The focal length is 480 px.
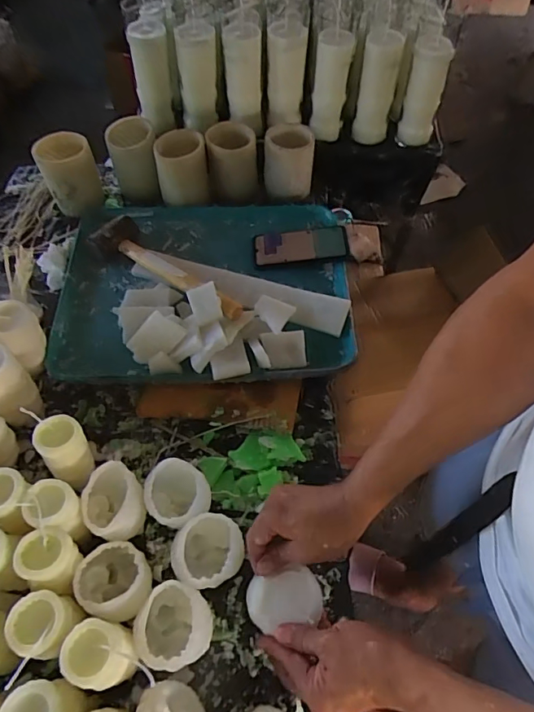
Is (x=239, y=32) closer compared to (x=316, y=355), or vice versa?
(x=316, y=355)

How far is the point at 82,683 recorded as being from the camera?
0.42m

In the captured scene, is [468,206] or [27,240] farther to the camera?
[468,206]

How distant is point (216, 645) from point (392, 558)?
82.2 cm

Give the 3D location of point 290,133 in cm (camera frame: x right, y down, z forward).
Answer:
(4.1, -39.8, 84.9)

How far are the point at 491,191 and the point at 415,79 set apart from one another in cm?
136.4

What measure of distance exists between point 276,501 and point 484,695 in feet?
0.73

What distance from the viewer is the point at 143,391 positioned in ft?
2.25

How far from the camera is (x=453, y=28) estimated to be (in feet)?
2.44

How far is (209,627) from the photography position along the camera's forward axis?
0.48 meters

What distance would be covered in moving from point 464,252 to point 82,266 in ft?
2.91

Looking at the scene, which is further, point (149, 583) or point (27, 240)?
point (27, 240)

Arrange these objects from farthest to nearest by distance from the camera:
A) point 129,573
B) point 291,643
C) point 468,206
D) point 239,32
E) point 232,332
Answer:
point 468,206
point 239,32
point 232,332
point 129,573
point 291,643

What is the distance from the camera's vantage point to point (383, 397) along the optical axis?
981 mm

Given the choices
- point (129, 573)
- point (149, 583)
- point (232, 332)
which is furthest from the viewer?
point (232, 332)

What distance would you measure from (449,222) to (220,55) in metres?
1.36

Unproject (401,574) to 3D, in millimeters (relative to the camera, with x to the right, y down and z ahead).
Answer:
(333, 540, 1174)

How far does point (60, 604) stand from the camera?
454mm

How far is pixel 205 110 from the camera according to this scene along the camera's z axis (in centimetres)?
93.5

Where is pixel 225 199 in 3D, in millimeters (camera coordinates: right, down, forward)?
(-81, -306, 932)

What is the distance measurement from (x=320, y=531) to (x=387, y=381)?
581 millimetres

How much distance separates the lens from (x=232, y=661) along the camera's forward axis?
516 millimetres

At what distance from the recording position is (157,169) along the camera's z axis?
0.87m
